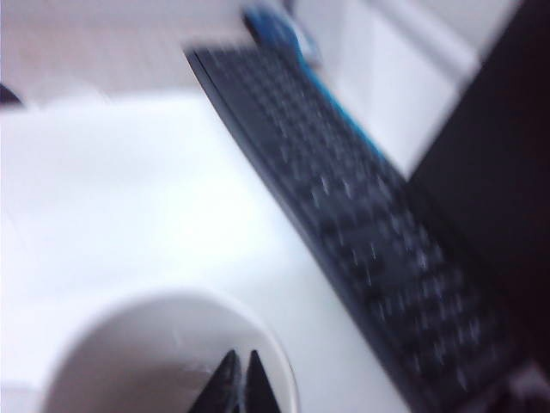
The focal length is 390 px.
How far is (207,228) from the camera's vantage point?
32.5 centimetres

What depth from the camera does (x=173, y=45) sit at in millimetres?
594

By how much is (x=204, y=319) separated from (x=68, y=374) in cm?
5.0

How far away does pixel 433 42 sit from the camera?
0.448 metres

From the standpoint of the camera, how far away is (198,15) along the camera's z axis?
639mm

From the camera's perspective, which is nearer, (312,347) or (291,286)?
(312,347)

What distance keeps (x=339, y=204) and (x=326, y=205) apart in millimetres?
12

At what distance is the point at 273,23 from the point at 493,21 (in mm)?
359

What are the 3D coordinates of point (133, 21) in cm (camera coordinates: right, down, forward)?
(-22.4, -28.2, 60.2)

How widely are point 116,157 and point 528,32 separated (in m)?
0.315

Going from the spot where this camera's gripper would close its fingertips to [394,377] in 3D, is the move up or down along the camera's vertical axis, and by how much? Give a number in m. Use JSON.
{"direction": "down", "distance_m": 0.077}

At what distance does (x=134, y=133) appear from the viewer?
0.376 meters

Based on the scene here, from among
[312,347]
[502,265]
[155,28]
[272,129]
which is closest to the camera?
[502,265]

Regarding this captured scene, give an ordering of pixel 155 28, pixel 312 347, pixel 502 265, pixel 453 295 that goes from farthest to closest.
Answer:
1. pixel 155 28
2. pixel 453 295
3. pixel 312 347
4. pixel 502 265

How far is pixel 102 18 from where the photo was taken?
0.580 metres

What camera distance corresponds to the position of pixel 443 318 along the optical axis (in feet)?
0.947

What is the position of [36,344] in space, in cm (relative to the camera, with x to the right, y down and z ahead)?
(-14.9, 8.5, 24.0)

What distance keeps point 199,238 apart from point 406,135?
1.041ft

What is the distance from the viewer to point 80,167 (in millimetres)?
335

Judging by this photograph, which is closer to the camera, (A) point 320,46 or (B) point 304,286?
(B) point 304,286

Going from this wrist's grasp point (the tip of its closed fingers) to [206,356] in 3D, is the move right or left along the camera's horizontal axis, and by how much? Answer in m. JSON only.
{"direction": "left", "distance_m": 0.023}

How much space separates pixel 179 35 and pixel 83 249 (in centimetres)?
44.5

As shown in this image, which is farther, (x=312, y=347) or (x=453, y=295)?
(x=453, y=295)

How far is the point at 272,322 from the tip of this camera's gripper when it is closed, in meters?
0.195

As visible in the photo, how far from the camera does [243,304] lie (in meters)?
0.289

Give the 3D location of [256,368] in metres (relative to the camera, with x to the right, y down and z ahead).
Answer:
(-0.005, 0.036, 0.087)

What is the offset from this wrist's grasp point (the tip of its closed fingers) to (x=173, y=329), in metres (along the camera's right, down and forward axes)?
(-0.035, 0.014, 0.065)
